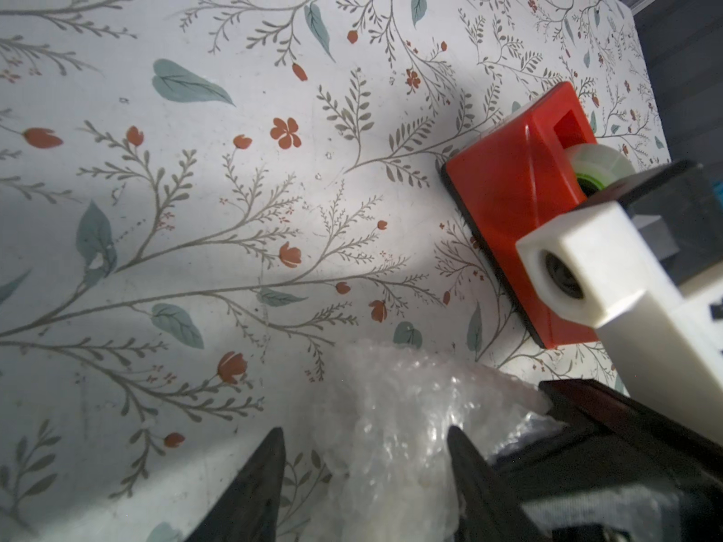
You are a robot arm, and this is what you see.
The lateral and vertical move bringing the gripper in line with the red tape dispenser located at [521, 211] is 95 mm right and 35 mm up.
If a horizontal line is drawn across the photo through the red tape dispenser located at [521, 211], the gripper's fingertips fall below it.
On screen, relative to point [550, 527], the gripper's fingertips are higher.
